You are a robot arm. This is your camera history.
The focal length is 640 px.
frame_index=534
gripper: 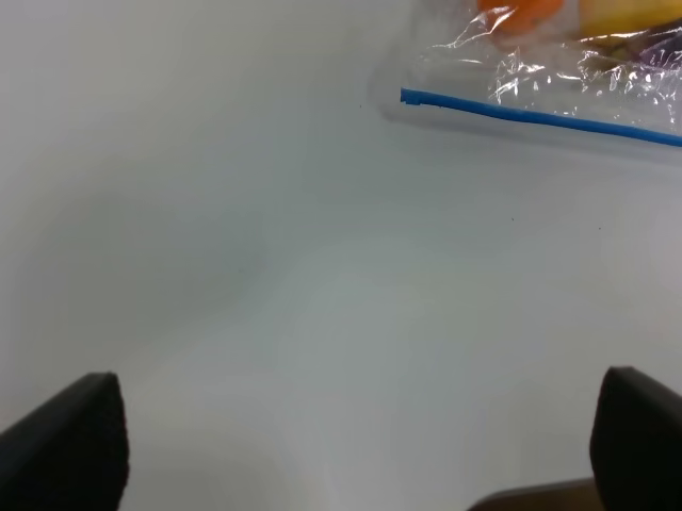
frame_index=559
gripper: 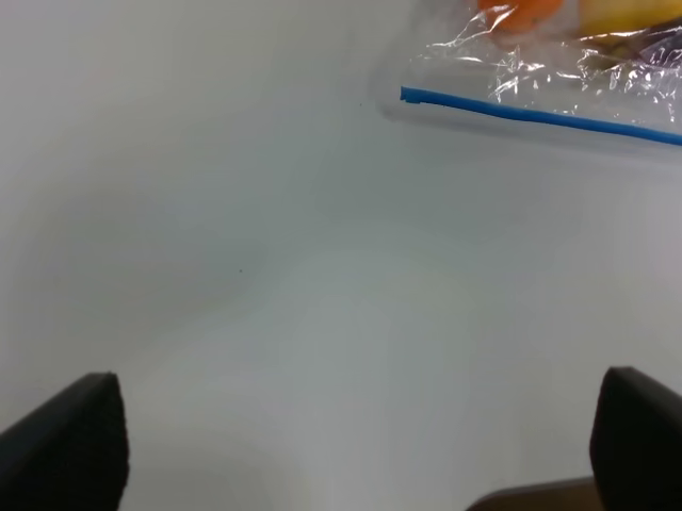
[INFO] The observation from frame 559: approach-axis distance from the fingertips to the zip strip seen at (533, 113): 368 millimeters
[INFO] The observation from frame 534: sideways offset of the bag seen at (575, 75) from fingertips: right by 167 millimeters
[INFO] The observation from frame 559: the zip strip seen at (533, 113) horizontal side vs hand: right
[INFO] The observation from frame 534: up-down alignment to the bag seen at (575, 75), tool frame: up by 13 millimeters
